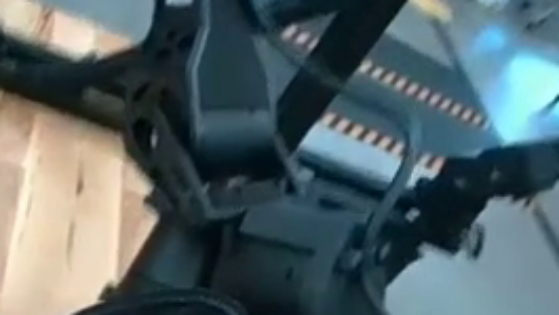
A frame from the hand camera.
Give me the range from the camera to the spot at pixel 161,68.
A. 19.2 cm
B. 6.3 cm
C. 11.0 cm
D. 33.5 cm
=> D
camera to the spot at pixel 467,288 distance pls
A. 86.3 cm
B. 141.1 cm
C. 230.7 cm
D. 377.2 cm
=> C
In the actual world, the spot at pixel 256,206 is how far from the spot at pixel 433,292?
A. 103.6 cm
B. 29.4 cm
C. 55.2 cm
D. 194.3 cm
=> D
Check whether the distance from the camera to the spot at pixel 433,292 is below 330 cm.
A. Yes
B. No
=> A
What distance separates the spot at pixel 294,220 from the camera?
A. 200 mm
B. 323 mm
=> B
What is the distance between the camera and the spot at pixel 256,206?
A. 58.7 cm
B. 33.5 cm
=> B
